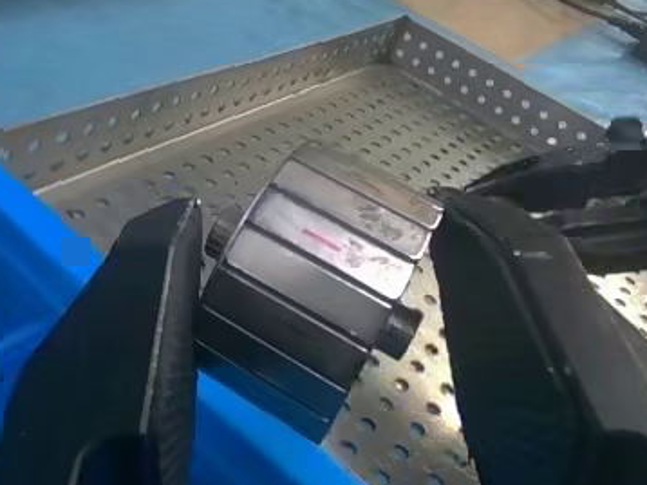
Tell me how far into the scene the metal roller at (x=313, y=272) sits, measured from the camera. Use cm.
9 centimeters.
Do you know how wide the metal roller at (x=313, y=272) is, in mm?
29 millimeters.
